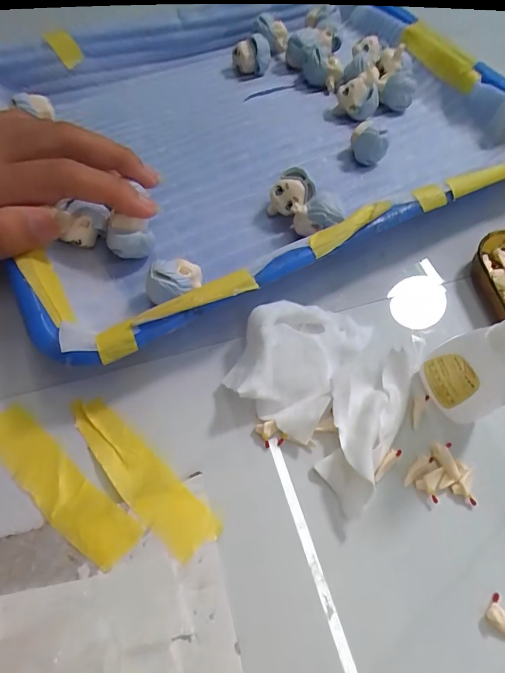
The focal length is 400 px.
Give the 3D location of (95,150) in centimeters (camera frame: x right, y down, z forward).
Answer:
(-7.9, -9.4, 20.1)

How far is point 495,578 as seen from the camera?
15.5 cm

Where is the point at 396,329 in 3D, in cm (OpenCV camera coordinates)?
(7.6, -0.4, 20.8)

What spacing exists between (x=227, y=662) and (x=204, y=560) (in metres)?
0.033

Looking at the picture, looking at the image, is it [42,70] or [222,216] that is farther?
[42,70]

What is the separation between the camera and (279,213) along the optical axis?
0.228 meters

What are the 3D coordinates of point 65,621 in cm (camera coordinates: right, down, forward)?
(-6.4, 9.8, 13.6)

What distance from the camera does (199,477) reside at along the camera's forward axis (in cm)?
16.6

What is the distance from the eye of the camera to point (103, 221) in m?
0.209

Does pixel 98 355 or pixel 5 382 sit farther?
pixel 5 382

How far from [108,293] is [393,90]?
239mm

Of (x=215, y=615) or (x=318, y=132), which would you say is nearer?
(x=215, y=615)

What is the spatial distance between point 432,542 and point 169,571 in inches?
4.11

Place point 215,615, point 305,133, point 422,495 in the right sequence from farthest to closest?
point 305,133, point 422,495, point 215,615

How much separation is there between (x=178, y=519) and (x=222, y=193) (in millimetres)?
183

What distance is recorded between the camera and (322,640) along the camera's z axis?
0.145 meters

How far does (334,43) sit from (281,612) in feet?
1.217

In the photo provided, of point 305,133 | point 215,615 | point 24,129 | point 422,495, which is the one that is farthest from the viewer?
point 305,133

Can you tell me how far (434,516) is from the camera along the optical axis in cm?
16.4

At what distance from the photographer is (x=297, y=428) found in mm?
172

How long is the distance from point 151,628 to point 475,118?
1.148 feet

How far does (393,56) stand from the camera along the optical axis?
0.911 ft

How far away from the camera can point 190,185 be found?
0.245 meters
